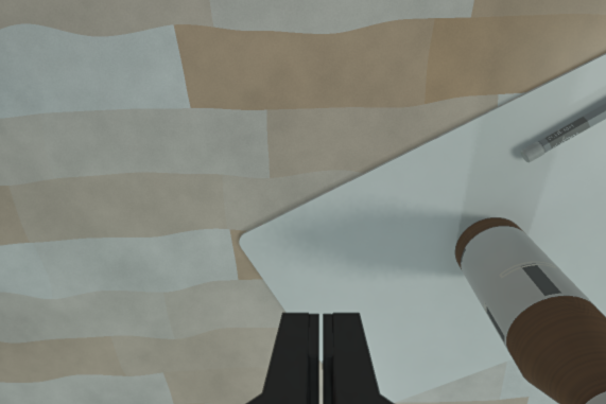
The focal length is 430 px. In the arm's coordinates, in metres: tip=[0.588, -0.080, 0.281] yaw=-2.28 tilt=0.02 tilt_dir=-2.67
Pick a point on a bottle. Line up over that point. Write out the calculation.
Bottle: at (559, 339)
Spot straight below the gripper: (315, 140)
Gap right in the image ~ 0.116 m
Gap up in the image ~ -0.065 m
Image right, in the arm's axes = (cos(yaw), sin(yaw)) = (cos(-2.28), sin(-2.28)) = (-0.651, -0.759)
Image up, in the arm's axes = (-sin(yaw), cos(yaw)) = (0.759, -0.651)
Move = gap right * image right + gap up * image up = 0.116 * (-0.651, -0.759) + (-0.065) * (0.759, -0.651) = (-0.125, -0.046) m
New position = tip + move = (0.588, -0.080) + (-0.125, -0.046) = (0.463, -0.126) m
Length of the move = sqrt((-0.125)**2 + (-0.046)**2) = 0.133 m
Lined up before moving (within 0.02 m)? 0.133 >= 0.02, so no
